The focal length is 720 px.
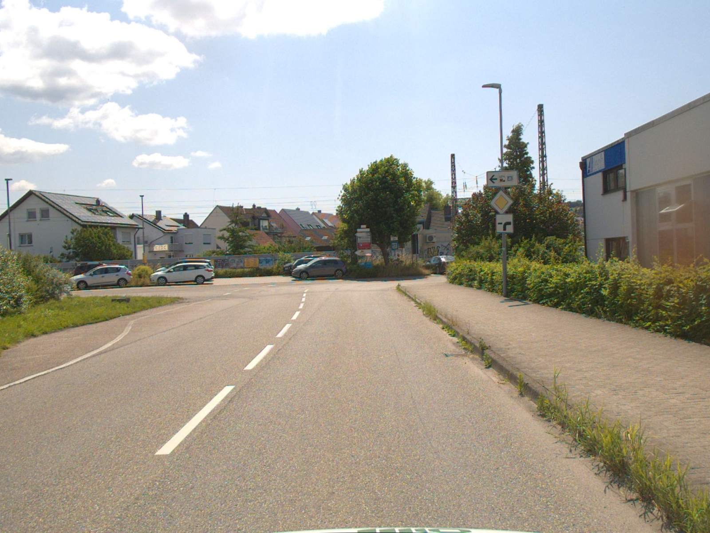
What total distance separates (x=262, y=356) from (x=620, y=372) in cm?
589

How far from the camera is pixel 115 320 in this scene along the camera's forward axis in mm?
24288

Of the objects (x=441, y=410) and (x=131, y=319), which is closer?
(x=441, y=410)

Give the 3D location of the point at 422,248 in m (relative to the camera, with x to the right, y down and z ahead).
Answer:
(6.03, -1.58, 63.63)

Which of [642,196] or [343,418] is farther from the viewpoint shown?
[642,196]

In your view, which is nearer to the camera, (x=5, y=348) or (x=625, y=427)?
(x=625, y=427)

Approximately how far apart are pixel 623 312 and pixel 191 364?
25.6 feet

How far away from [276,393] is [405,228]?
47505mm

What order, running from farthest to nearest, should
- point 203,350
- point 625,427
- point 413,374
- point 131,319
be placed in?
1. point 131,319
2. point 203,350
3. point 413,374
4. point 625,427

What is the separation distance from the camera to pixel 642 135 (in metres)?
18.5

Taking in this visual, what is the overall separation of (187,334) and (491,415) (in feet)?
37.7

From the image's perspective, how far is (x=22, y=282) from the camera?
89.6 feet

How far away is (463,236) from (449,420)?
31696mm

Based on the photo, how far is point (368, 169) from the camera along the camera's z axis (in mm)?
56281

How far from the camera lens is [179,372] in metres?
10.7

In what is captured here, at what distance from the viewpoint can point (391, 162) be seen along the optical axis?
2242 inches

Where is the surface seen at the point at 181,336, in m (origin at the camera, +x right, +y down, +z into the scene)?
(-3.97, 1.53, 16.54)

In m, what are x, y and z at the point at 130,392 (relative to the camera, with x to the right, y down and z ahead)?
(-2.86, 1.53, 9.23)

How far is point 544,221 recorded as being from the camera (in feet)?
120

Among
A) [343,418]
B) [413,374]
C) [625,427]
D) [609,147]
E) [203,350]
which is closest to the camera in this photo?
[625,427]

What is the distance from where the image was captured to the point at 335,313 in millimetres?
20540

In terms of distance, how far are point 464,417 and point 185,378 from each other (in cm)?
452

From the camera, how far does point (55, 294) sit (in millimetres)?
35355
